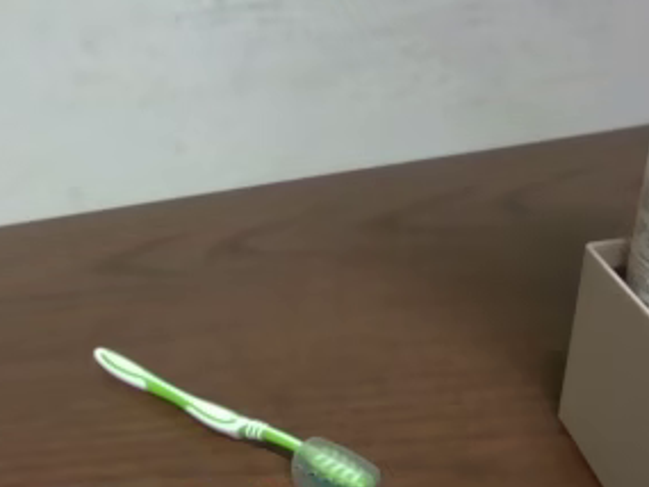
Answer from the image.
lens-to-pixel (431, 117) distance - 64 centimeters
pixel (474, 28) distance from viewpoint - 61 centimeters
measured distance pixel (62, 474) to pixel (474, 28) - 46 centimeters
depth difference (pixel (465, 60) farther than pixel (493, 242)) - 10 centimeters
